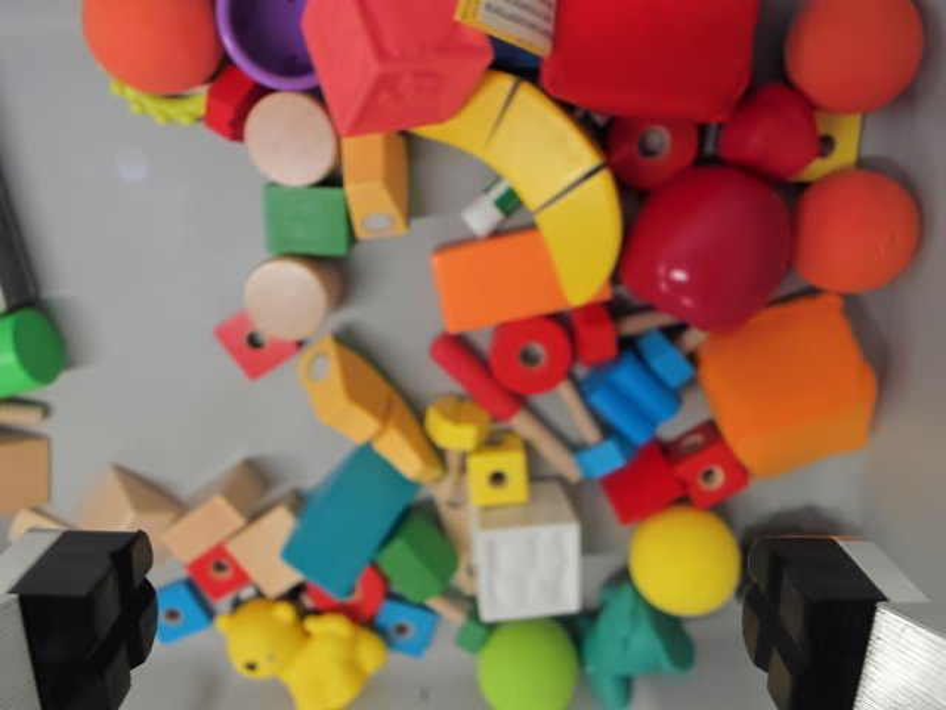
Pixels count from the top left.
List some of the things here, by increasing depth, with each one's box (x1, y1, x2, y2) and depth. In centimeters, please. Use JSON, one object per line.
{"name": "red soft block", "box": [302, 0, 494, 136], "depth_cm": 29.5}
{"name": "orange ball", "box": [83, 0, 223, 95], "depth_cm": 32.5}
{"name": "red soft block", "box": [542, 0, 760, 123], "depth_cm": 32.8}
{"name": "orange ball", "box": [785, 0, 924, 114], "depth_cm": 35.1}
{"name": "red soft block", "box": [204, 65, 269, 142], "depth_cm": 35.4}
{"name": "orange ball", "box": [794, 169, 921, 293], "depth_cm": 36.4}
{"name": "purple plastic cup", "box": [217, 0, 319, 90], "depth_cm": 36.5}
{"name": "green wooden block", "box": [263, 183, 353, 257], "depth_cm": 37.7}
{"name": "orange soft block", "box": [432, 229, 571, 333], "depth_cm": 39.6}
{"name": "orange soft block", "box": [698, 294, 877, 478], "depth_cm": 39.6}
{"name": "white textured block", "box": [473, 482, 581, 623], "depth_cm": 41.0}
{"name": "yellow ball", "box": [628, 504, 741, 617], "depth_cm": 41.1}
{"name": "red soft block", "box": [214, 311, 302, 380], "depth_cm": 42.5}
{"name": "red soft block", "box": [602, 442, 684, 525], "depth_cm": 42.6}
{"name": "green wooden block", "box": [375, 512, 458, 604], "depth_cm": 42.9}
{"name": "red soft block", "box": [665, 422, 749, 509], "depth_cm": 43.2}
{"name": "green ball", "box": [477, 618, 579, 710], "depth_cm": 44.2}
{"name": "yellow toy bear", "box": [216, 598, 387, 710], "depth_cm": 45.3}
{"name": "red soft block", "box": [304, 565, 387, 624], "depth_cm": 46.1}
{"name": "red soft block", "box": [186, 543, 251, 601], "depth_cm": 46.5}

